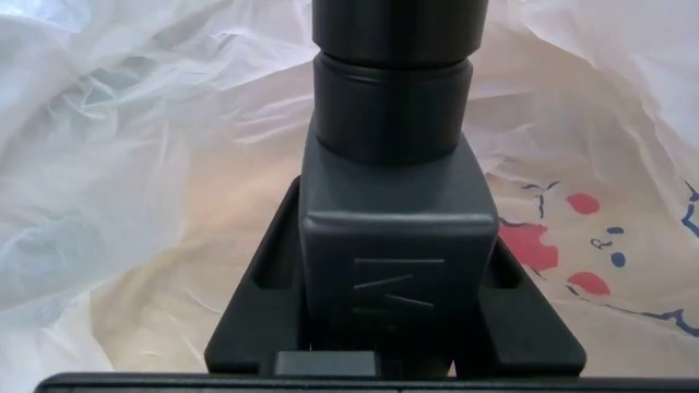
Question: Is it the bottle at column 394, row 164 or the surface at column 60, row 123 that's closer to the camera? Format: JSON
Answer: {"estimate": "bottle at column 394, row 164"}

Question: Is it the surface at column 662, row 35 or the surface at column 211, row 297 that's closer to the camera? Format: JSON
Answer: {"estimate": "surface at column 662, row 35"}

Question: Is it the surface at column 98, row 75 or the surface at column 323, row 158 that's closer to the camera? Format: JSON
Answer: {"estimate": "surface at column 323, row 158"}

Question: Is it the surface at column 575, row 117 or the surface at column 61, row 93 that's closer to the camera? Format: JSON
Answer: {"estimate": "surface at column 61, row 93"}

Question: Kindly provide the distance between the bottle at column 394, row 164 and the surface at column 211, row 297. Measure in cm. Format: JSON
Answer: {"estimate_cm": 13.5}

